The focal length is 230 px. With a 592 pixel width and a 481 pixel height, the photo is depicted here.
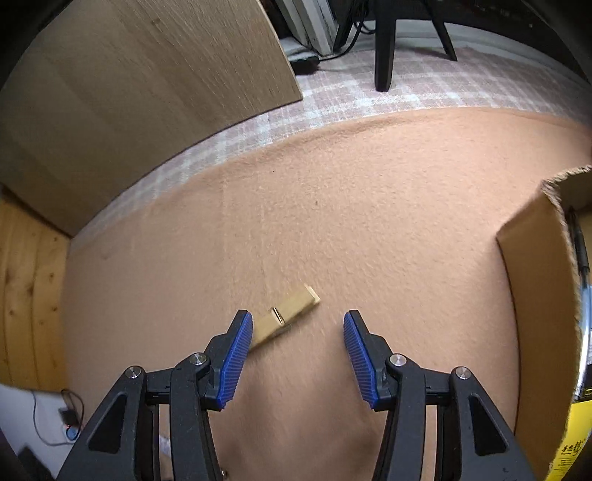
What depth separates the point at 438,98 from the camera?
146 mm

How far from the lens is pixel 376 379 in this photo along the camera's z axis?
6.8 cm

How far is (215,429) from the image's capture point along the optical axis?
135mm

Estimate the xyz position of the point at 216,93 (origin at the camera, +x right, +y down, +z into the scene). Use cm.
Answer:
(-8.0, -16.1, 17.3)

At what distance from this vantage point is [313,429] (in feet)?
0.384

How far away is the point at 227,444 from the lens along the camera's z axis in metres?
0.129

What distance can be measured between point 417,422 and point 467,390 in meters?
0.026

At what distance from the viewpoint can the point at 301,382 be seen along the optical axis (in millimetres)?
128

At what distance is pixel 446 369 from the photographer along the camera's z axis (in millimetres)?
102

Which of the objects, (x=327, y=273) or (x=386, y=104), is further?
(x=386, y=104)

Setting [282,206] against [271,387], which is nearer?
[271,387]

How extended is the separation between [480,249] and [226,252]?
0.590ft

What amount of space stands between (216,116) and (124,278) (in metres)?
0.210

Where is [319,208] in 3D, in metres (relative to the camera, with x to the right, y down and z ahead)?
(0.015, -0.032, 0.152)

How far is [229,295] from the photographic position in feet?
0.520

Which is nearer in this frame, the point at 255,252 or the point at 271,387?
the point at 271,387

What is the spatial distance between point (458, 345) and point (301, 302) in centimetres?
10.0
